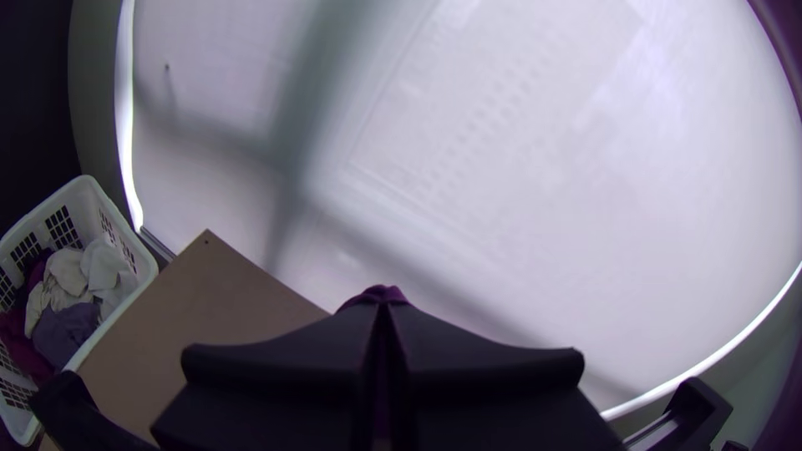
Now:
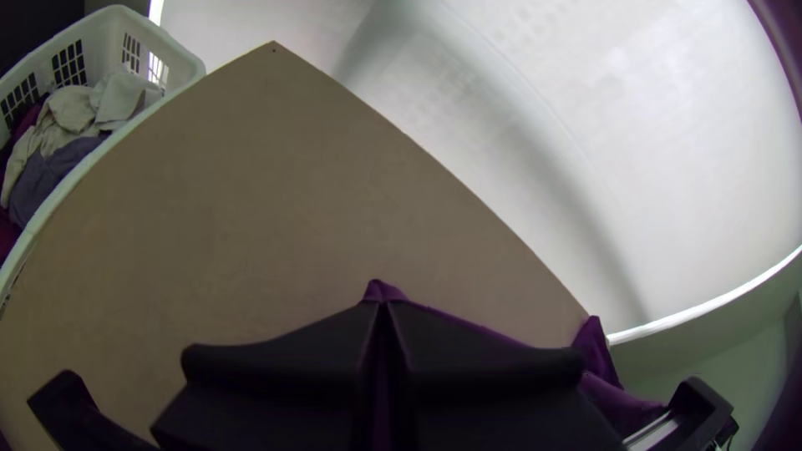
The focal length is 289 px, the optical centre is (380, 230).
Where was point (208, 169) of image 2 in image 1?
[163, 365]
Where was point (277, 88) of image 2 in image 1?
[209, 288]
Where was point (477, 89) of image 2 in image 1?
[383, 261]
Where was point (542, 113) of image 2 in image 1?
[451, 273]
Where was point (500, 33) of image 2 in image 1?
[389, 209]
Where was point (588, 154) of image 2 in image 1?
[512, 298]
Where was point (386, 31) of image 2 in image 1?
[293, 216]
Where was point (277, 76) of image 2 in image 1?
[209, 273]
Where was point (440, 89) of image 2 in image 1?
[352, 263]
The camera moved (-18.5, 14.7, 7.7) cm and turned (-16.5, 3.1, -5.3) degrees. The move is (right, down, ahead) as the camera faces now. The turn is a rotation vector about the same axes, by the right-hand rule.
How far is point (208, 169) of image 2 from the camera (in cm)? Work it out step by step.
Match in image 1: (163, 365)
Lens distortion: too large to triangulate
Depth by eye ≈ 26.3 cm
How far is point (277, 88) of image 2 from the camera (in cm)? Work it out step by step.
Match in image 1: (209, 288)
Lens distortion: too large to triangulate
Depth by eye ≈ 35.4 cm
